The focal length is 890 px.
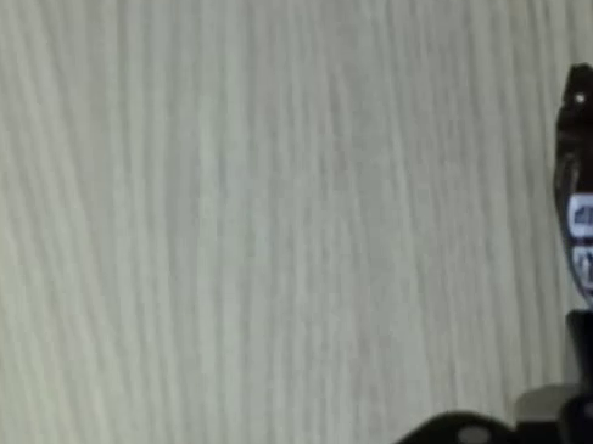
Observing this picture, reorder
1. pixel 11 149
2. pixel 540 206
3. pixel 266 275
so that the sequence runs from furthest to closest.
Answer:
pixel 11 149, pixel 266 275, pixel 540 206

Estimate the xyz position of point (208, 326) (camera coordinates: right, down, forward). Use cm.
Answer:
(-2.3, 2.9, 25.0)

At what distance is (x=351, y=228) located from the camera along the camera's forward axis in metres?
0.23

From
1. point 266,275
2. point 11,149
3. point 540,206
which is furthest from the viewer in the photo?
point 11,149

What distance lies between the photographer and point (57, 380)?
0.897 feet

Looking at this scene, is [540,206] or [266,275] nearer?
[540,206]

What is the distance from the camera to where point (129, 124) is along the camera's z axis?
0.821ft

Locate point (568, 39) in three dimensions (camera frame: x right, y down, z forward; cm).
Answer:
(6.2, -4.2, 20.0)

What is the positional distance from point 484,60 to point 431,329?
6.8 cm

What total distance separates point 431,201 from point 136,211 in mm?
83

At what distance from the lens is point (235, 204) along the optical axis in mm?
241

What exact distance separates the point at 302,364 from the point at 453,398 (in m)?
0.04

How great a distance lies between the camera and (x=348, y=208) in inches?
8.98

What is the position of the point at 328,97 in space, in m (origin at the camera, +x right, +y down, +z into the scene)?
(0.008, -0.031, 0.226)

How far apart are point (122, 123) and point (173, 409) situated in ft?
0.26

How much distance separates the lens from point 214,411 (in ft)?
0.83

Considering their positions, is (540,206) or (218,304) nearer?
(540,206)

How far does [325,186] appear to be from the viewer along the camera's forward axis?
230 millimetres

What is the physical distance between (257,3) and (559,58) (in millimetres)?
76

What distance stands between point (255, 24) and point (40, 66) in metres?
0.06

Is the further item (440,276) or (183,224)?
(183,224)

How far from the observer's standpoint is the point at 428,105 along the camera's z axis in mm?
216

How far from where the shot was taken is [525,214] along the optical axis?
20.9 centimetres
